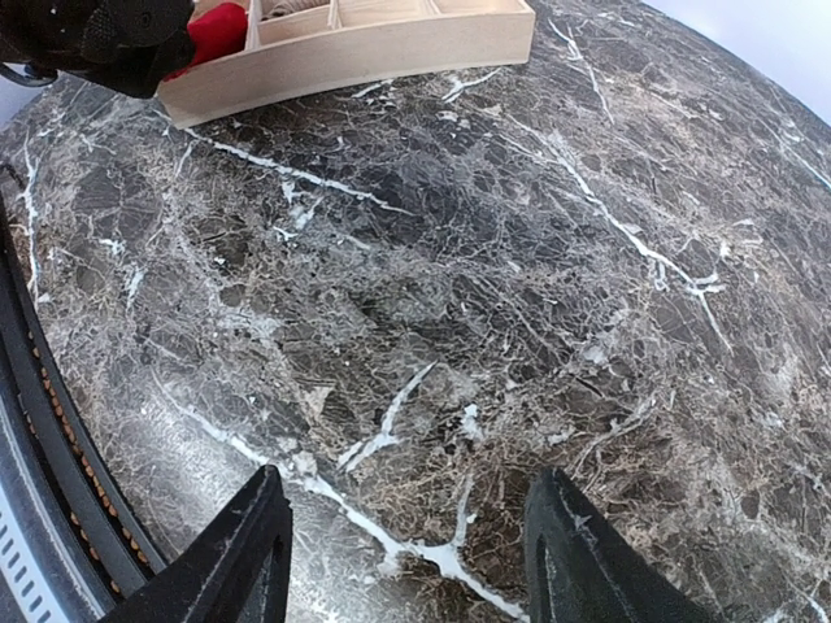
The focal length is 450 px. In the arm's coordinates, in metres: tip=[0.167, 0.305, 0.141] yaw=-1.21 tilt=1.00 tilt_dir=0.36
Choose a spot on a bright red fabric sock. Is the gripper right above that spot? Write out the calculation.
Bright red fabric sock: pixel (217, 33)
Spot straight below the gripper: (411, 483)
Error right in the image: about -0.150 m
Error up in the image: about 0.306 m
Image right, in the arm's axes = (cos(yaw), sin(yaw)) = (cos(-1.21), sin(-1.21)) = (0.353, -0.936)
Image up, in the arm's axes = (-sin(yaw), cos(yaw)) = (0.936, 0.353)
Move = error right * image right + error up * image up = -0.150 * (0.353, -0.936) + 0.306 * (0.936, 0.353) = (0.233, 0.248) m
Goal = tip + move = (0.167, 0.305) + (0.233, 0.248) = (0.400, 0.553) m
Distance to move = sqrt(0.233^2 + 0.248^2) = 0.340 m
Lined up (within 0.02 m)? 0.340 >= 0.02, so no
